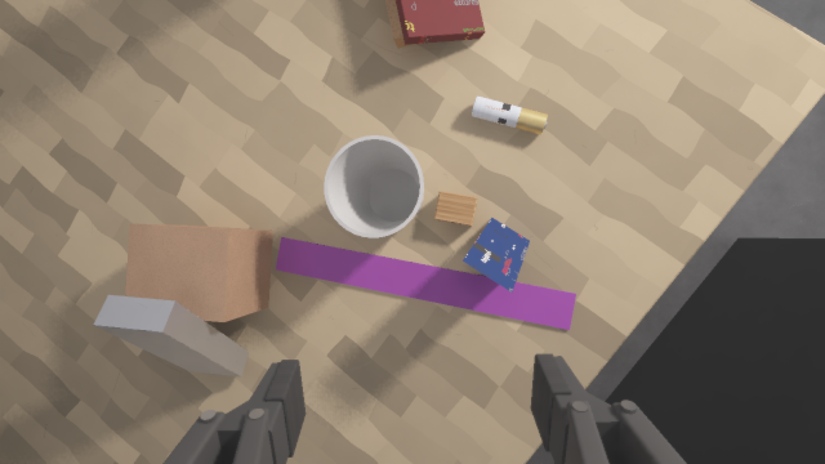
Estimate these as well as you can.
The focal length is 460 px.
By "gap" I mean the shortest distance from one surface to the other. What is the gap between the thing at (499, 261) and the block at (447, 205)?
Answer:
Approx. 11 millimeters.
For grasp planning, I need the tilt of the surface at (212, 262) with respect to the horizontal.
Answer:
Approx. 0°.
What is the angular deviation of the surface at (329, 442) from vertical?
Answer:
Approx. 90°.
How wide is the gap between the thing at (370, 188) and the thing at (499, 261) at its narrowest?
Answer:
Approx. 49 millimeters.
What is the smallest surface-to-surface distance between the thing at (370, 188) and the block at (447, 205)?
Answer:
Approx. 13 millimeters.
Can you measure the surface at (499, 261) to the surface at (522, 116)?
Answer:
Approx. 137 millimeters.
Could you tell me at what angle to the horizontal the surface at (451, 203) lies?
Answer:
Approx. 0°.
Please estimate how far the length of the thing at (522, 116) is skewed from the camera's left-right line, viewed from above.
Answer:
Approx. 17°.
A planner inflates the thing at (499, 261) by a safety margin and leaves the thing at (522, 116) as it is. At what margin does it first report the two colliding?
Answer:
Approx. 83 millimeters.
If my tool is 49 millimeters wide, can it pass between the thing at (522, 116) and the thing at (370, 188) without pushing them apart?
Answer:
Yes.
